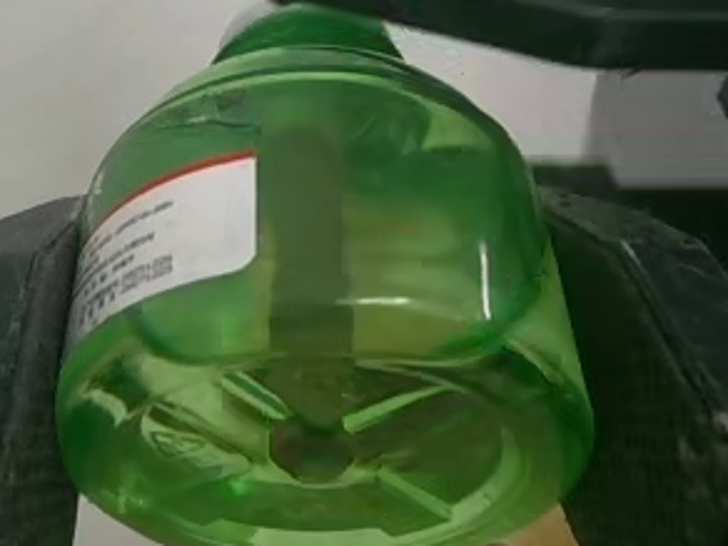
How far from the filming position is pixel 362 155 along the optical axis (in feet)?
0.246

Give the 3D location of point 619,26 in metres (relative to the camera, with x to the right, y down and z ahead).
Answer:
(0.020, -0.020, 0.080)

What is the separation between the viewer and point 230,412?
7.1 centimetres

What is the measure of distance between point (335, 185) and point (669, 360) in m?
0.026

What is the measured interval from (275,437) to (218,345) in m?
0.011

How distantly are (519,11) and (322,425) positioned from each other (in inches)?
1.42

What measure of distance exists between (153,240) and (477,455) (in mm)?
29

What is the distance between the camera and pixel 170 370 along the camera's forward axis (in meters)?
0.067

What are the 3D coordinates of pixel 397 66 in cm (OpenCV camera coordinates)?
(0.3, -1.9, 8.8)

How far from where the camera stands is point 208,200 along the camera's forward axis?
0.236ft

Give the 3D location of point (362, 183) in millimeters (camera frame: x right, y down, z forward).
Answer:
(0, -7, 73)

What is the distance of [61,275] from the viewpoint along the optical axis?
0.078 meters

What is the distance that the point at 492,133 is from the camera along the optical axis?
8.5 centimetres

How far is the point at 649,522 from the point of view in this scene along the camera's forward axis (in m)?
0.074

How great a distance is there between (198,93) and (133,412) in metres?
0.028

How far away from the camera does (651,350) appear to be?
72 millimetres

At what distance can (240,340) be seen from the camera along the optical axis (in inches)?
2.60

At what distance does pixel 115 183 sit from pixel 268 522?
0.099 feet
